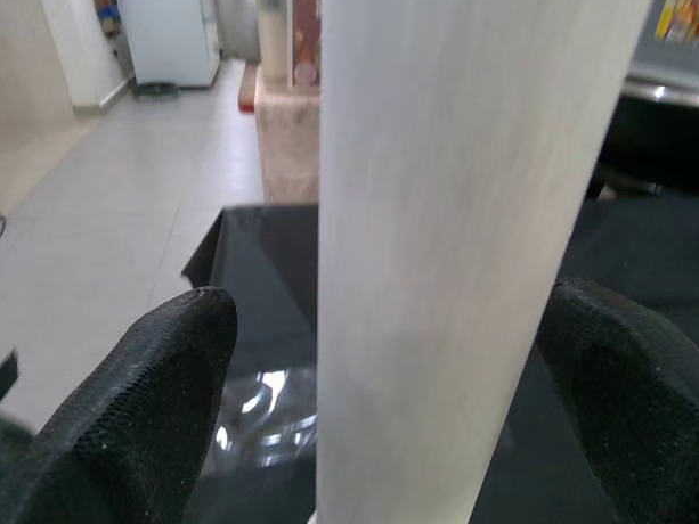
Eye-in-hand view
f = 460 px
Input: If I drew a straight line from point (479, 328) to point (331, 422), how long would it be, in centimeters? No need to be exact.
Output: Roughly 3 centimeters.
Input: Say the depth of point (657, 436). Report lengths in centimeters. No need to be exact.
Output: Roughly 6 centimeters.
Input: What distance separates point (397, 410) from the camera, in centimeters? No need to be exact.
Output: Roughly 7 centimeters.
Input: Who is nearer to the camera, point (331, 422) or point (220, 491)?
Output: Point (331, 422).
